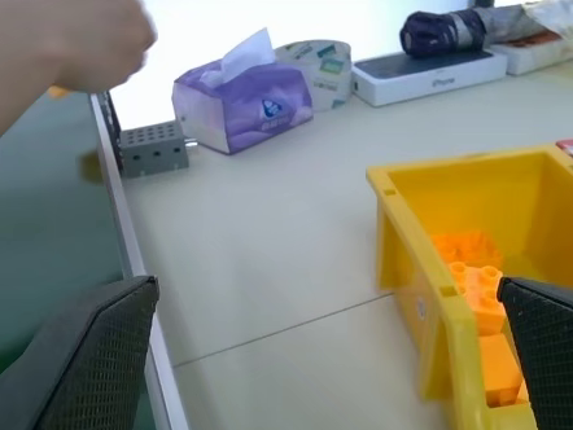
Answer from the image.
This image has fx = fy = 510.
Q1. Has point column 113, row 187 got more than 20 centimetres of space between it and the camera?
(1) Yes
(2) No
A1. (1) Yes

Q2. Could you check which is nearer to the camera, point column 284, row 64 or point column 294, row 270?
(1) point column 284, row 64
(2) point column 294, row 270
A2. (2) point column 294, row 270

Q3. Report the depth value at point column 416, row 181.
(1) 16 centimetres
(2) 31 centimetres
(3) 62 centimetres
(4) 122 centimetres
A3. (2) 31 centimetres

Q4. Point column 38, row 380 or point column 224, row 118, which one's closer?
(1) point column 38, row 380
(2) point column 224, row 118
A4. (1) point column 38, row 380

